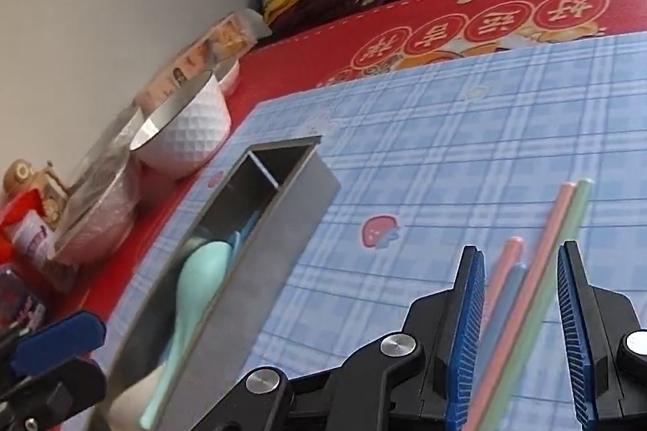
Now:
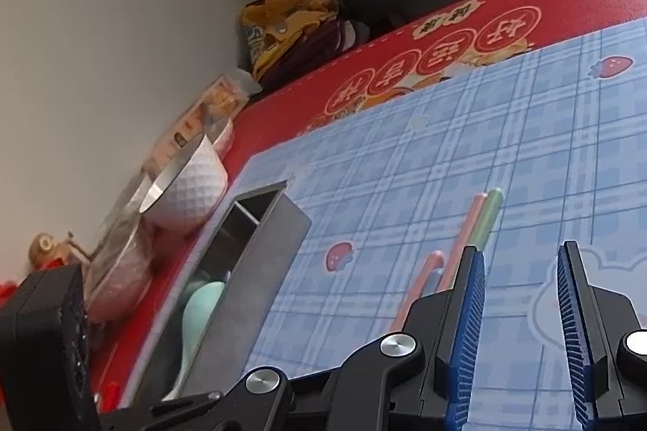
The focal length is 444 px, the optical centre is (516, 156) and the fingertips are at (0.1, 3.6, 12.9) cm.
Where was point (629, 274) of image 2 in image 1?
out of view
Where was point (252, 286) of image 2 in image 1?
[270, 255]
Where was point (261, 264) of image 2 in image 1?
[284, 231]
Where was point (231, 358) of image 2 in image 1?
[240, 337]
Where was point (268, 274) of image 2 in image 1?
[291, 243]
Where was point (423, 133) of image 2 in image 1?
[481, 105]
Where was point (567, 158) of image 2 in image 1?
out of view
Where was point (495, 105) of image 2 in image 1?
[569, 87]
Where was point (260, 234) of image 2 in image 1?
[286, 195]
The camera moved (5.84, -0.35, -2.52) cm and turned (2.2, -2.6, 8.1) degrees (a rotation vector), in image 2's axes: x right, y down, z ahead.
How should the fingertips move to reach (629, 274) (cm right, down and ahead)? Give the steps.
In image 1: out of view, so can't triangulate
Depth ≈ 17.4 cm
Right of the camera ≈ 4.7 cm
Down from the camera ≈ 4.9 cm
From the fingertips = (right, down, depth) − fingertips = (4.7, 4.9, 17.4) − (0.1, 3.6, 12.9) = (4.6, 1.3, 4.5) cm
Between the fingers? no
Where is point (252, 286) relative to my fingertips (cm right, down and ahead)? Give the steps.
In image 1: (270, 255)
Lens distortion: too large to triangulate
Depth ≈ 25.8 cm
Right of the camera ≈ -18.3 cm
Down from the camera ≈ 9.1 cm
From the fingertips = (right, down, depth) − fingertips = (-18.3, 9.1, 25.8) − (0.1, 3.6, 12.9) = (-18.4, 5.5, 12.9) cm
Between the fingers? no
